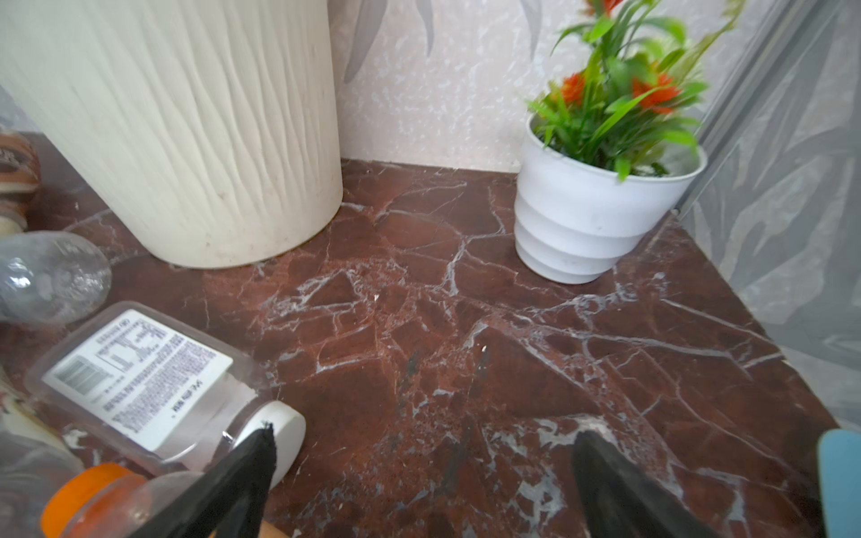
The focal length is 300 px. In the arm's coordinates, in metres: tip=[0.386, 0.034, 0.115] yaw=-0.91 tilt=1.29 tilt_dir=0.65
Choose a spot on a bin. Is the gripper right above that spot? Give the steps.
Bin: pixel (186, 139)
Going straight down, the gripper lands at: (412, 520)
Offset right in the picture ≈ -0.158 m
Offset up in the picture ≈ 0.178 m
Picture right, in the arm's axes = (cos(yaw), sin(yaw)) = (cos(-0.91), sin(-0.91)) = (0.614, -0.790)
Picture up, in the arm's axes = (-sin(yaw), cos(yaw)) = (0.790, 0.614)
Move = offset right × picture right + offset up × picture up = -0.158 × (0.614, -0.790) + 0.178 × (0.790, 0.614) = (0.044, 0.234) m
Target = tip + move = (0.386, 0.034) + (0.044, 0.234) = (0.430, 0.268) m
Length of the move = √(0.044² + 0.234²) = 0.238 m
Lined up (within 0.02 m)? 0.238 ≥ 0.02, so no
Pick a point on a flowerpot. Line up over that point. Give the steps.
Flowerpot: pixel (577, 228)
Going straight down, the gripper lands at: (412, 520)
Offset right in the picture ≈ 0.127 m
Offset up in the picture ≈ 0.156 m
Picture right, in the arm's axes = (cos(yaw), sin(yaw)) = (cos(-0.91), sin(-0.91)) = (0.614, -0.790)
Picture up, in the arm's axes = (-sin(yaw), cos(yaw)) = (0.790, 0.614)
Move = offset right × picture right + offset up × picture up = 0.127 × (0.614, -0.790) + 0.156 × (0.790, 0.614) = (0.201, -0.005) m
Target = tip + move = (0.386, 0.034) + (0.201, -0.005) = (0.587, 0.029) m
Length of the move = √(0.201² + (-0.005)²) = 0.201 m
Lined up to begin with (within 0.02 m)? 0.201 ≥ 0.02, so no
